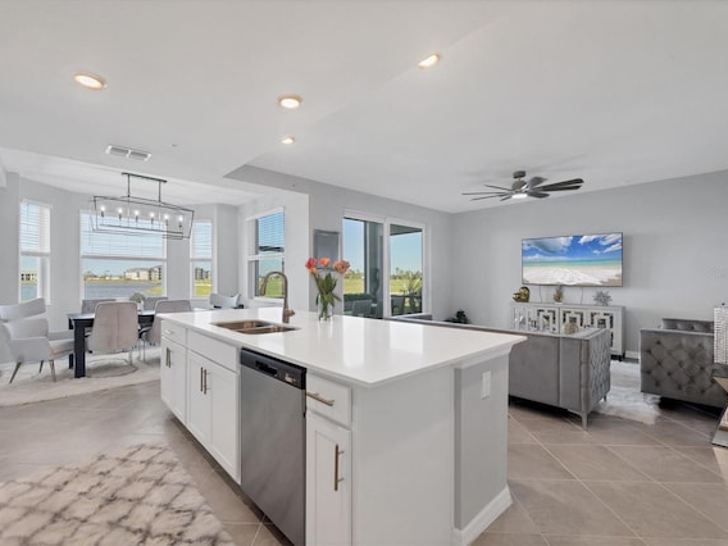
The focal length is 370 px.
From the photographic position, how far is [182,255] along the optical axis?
6813 millimetres

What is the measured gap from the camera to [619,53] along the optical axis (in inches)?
91.2

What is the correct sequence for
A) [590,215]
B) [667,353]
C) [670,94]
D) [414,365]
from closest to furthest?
1. [414,365]
2. [670,94]
3. [667,353]
4. [590,215]

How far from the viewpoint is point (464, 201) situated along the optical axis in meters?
6.70

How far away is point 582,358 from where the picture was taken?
3018 millimetres

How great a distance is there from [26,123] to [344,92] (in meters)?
2.51

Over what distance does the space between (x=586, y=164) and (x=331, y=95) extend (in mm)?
3679

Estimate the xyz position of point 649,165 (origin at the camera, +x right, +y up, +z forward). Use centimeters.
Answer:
(354, 133, 475)

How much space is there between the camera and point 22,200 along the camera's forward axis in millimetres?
4938

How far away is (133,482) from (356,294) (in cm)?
436

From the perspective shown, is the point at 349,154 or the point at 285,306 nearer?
the point at 285,306

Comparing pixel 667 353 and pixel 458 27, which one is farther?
pixel 667 353

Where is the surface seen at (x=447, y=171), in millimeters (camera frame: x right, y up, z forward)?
(1078, 1327, 4828)

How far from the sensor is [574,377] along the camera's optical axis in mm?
3071

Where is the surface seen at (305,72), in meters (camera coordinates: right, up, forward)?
(-0.35, 1.18, 2.13)

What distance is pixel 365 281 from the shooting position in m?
6.34

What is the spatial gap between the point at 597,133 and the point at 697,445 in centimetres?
273

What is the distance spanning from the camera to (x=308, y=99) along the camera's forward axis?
2.45 metres

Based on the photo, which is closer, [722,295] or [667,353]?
[667,353]

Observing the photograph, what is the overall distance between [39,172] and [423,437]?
5.91 m

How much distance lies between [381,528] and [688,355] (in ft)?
11.2

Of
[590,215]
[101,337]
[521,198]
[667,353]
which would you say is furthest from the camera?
[590,215]

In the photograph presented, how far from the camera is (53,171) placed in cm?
461
